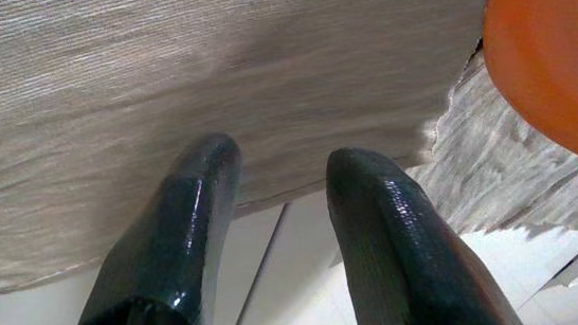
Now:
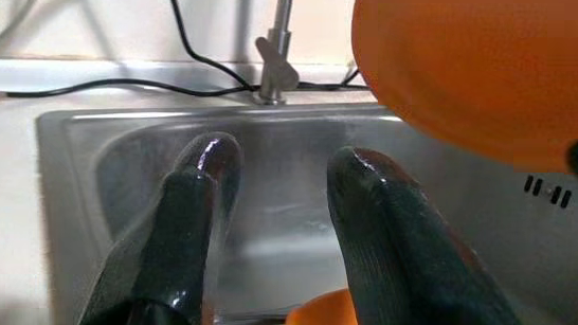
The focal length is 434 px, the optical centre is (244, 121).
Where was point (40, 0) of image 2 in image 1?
out of view
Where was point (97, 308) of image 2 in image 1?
on the gripper
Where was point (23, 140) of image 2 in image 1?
out of view
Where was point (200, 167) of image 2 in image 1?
on the gripper
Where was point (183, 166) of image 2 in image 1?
on the gripper
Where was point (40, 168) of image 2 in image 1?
out of view
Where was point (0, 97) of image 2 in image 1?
out of view
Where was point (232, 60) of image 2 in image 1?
out of view
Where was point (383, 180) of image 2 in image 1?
on the gripper
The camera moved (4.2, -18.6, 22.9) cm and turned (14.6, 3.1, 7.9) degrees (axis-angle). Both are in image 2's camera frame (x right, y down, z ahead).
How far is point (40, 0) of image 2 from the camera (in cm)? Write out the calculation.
Match in image 1: out of view, so can't triangulate
Estimated depth ~ 44.3 cm
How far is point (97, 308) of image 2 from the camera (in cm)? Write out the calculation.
Match in image 1: it moves with the camera, so can't triangulate
Estimated depth ~ 5.9 cm
